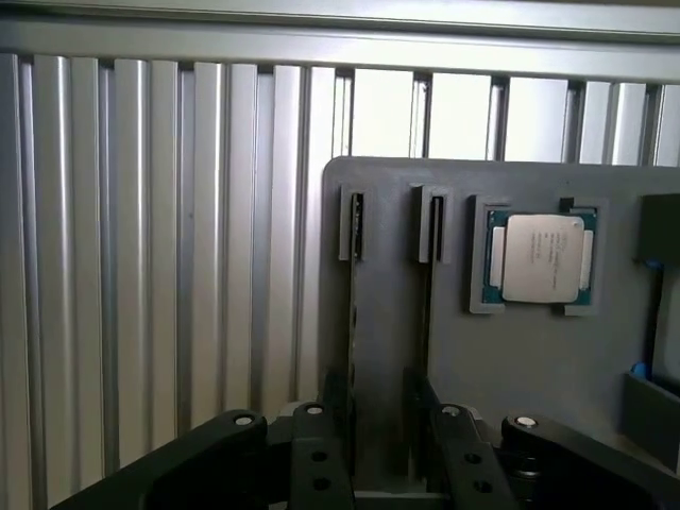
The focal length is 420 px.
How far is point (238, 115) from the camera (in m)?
0.212
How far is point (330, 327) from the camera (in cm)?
21.9
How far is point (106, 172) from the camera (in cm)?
21.5
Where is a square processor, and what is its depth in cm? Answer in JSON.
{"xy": [544, 243], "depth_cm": 19.8}
